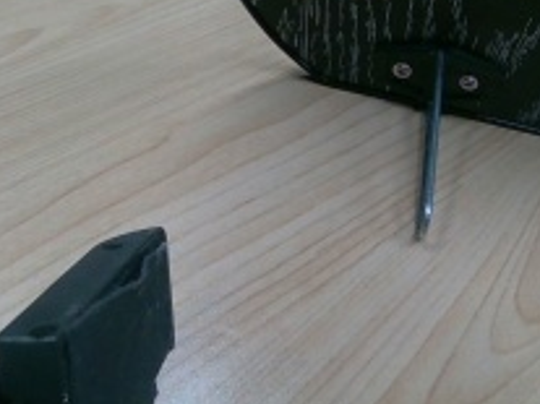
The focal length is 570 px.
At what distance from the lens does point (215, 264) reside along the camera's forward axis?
165 millimetres

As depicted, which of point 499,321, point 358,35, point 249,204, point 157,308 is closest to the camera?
point 157,308

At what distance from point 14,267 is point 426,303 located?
115 millimetres

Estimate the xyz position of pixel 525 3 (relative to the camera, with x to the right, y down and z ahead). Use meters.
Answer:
(0.080, -0.062, 0.174)

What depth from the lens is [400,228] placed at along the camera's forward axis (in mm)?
177

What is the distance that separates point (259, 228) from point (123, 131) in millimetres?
66

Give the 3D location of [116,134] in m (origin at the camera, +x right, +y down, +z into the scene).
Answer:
(-0.053, -0.023, 0.205)

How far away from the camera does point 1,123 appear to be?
8.16 inches

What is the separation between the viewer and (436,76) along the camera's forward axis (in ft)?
0.656

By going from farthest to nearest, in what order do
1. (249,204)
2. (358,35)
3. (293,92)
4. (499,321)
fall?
(293,92), (358,35), (249,204), (499,321)

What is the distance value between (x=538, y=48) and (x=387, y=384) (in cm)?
12.3

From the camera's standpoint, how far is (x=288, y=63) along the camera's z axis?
0.798 ft

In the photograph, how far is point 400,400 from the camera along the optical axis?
0.135 meters

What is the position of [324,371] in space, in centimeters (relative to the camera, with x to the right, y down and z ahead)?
(1.4, 4.3, 14.1)

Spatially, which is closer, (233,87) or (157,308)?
(157,308)

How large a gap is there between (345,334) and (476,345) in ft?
0.117

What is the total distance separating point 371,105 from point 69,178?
0.377 ft

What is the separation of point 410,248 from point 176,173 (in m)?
0.081

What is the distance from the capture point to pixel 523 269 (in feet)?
0.545

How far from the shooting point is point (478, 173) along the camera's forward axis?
7.78 inches

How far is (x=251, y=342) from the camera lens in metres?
0.146

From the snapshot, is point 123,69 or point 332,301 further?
point 123,69

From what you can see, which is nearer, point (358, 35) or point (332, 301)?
point (332, 301)
